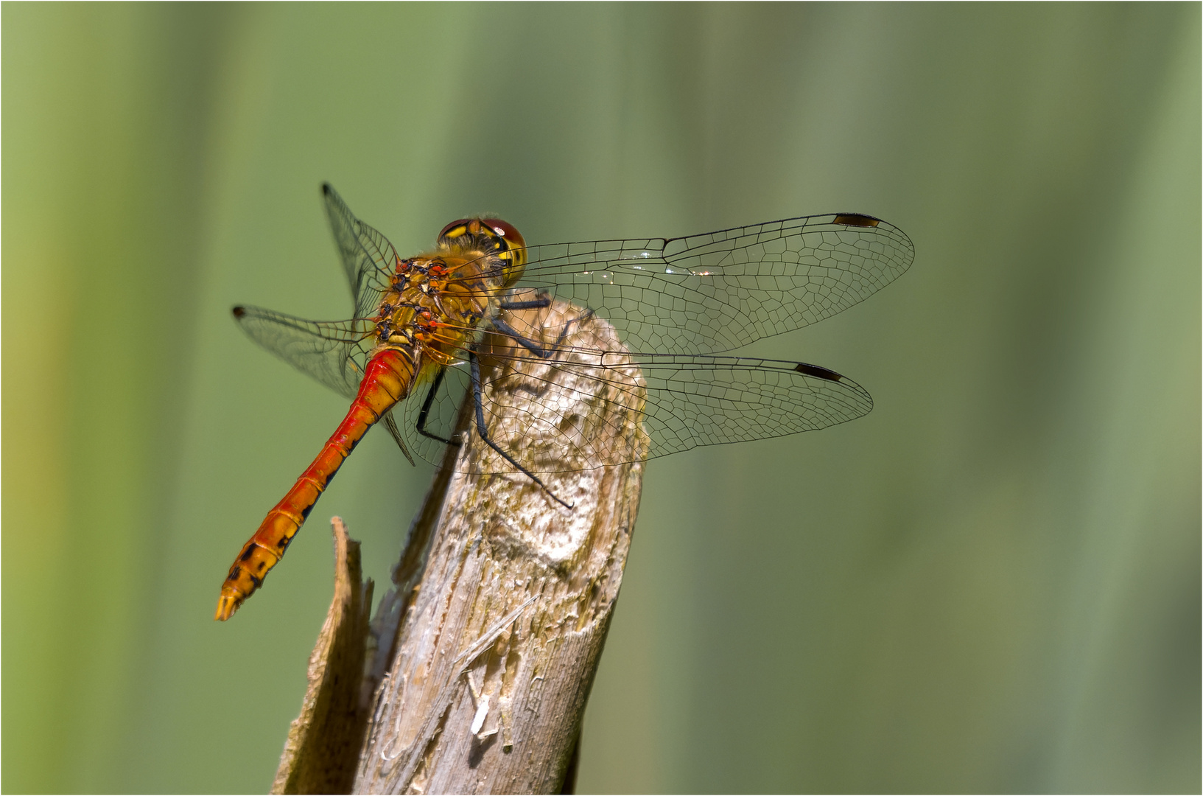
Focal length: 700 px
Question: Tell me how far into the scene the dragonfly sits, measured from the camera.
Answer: 5.0 centimeters

